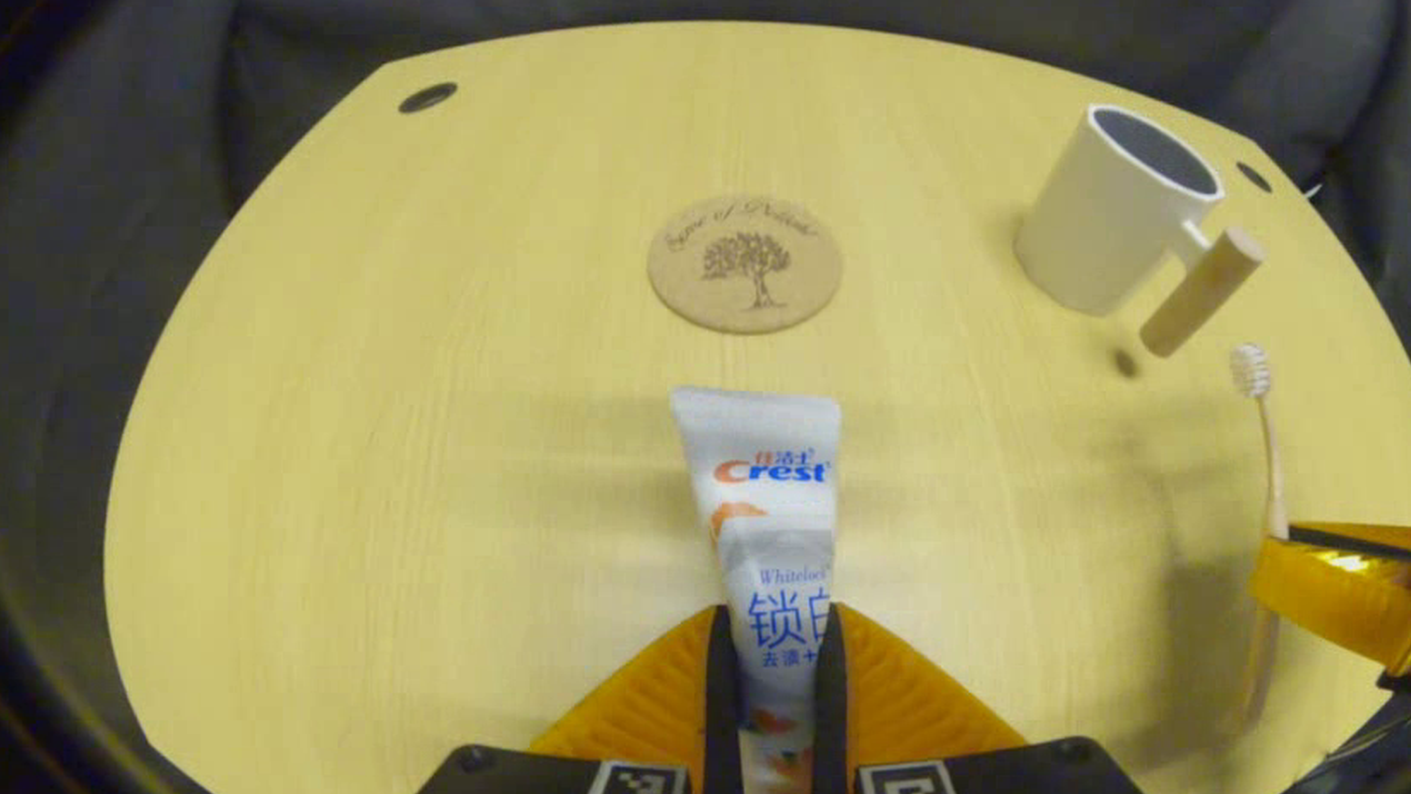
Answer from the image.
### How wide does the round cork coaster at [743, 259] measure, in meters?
~0.093 metres

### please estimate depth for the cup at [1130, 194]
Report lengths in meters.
~0.199 metres

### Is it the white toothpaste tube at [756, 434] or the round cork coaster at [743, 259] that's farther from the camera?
The round cork coaster

